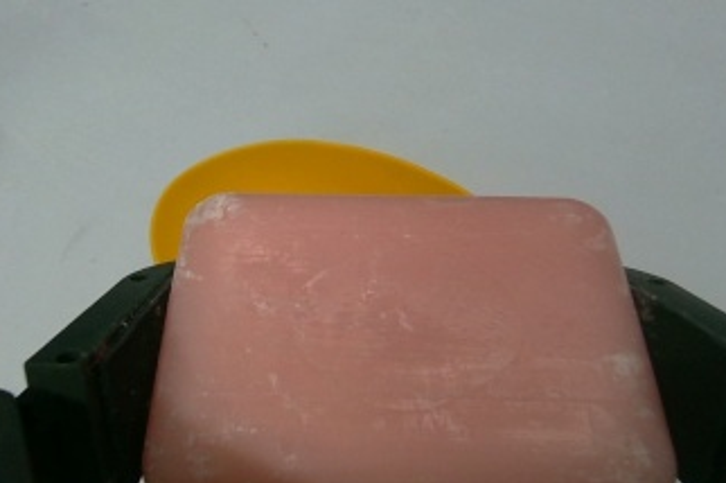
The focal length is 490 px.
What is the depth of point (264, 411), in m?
0.068
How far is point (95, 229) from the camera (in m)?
0.242
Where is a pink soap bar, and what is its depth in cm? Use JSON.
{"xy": [404, 371], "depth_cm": 7.0}
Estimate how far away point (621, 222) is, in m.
0.194
